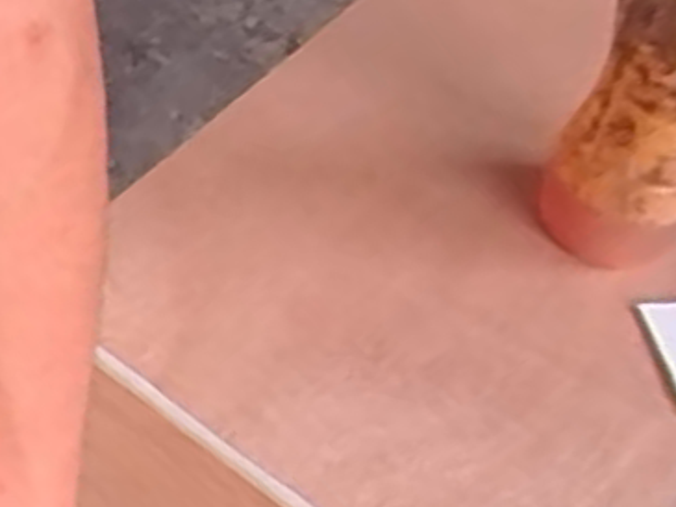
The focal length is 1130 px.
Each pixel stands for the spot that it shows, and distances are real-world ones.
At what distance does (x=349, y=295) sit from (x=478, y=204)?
0.272 ft

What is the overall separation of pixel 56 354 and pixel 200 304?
0.211 meters

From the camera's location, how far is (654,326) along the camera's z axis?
0.487 meters

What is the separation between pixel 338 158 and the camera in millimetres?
536

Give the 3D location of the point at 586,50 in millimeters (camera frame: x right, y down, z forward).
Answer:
(116, -98, 579)

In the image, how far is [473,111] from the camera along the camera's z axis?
55.9 centimetres

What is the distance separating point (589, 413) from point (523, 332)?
0.132ft

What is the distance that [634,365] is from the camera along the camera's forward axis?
18.81 inches

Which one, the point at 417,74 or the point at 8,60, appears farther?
the point at 417,74

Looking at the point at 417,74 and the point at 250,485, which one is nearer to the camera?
the point at 250,485

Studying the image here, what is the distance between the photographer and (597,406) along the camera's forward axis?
46.4 cm

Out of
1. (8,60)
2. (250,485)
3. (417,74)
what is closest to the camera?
(8,60)

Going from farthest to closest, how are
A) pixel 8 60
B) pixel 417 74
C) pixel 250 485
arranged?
1. pixel 417 74
2. pixel 250 485
3. pixel 8 60

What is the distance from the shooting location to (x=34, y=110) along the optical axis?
203mm

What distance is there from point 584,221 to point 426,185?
74 mm

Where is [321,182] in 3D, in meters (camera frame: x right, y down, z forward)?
(-0.009, -0.033, 0.525)

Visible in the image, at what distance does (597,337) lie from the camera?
48.2 cm

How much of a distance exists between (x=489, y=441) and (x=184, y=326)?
12.4 cm

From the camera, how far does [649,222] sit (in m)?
0.480

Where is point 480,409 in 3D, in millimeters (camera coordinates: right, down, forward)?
(52, 60, 452)

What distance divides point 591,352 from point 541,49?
0.178 meters

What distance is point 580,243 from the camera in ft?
1.646
